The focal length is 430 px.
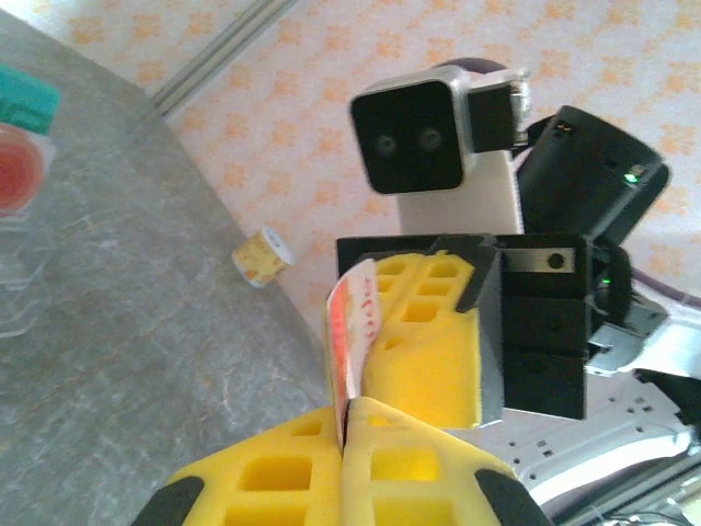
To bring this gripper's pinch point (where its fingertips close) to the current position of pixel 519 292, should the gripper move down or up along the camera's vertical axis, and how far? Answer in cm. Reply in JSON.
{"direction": "up", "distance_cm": 2.4}

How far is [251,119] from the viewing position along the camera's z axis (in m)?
0.816

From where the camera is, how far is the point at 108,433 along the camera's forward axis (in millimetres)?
287

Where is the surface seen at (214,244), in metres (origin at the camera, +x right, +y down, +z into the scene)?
(-0.189, -0.028, 0.622)

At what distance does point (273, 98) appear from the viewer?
80.5 cm

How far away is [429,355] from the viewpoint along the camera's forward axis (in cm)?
11.1

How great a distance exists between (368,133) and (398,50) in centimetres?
66.9

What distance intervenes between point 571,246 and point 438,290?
59 millimetres

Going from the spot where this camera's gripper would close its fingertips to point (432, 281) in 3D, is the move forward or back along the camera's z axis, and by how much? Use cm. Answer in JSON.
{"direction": "forward", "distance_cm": 4.2}

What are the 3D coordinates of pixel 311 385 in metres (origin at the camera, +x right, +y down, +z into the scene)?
(-0.047, 0.169, 0.601)

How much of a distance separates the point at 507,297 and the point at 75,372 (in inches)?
11.33

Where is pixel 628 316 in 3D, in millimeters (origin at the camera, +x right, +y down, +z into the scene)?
(162, 30, 244)

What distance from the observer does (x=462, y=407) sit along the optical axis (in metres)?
0.115

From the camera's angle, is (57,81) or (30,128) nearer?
(30,128)

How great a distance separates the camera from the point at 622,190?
0.205m

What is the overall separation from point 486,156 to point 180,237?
0.470 metres

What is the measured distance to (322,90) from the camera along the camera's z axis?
78.2 centimetres

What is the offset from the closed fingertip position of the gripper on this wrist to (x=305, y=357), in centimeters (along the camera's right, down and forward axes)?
(-6.1, 10.5, 54.8)

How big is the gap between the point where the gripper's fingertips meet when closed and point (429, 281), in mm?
57

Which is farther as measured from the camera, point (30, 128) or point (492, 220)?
point (30, 128)

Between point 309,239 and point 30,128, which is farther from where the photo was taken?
point 309,239

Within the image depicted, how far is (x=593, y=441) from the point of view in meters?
0.385

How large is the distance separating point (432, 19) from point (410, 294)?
2.445 feet

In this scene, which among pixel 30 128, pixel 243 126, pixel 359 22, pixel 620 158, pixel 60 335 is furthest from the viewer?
pixel 243 126

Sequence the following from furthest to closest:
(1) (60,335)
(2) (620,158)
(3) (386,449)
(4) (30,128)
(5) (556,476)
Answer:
1. (5) (556,476)
2. (1) (60,335)
3. (4) (30,128)
4. (2) (620,158)
5. (3) (386,449)

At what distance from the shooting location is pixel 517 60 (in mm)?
666

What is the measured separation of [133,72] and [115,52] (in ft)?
0.193
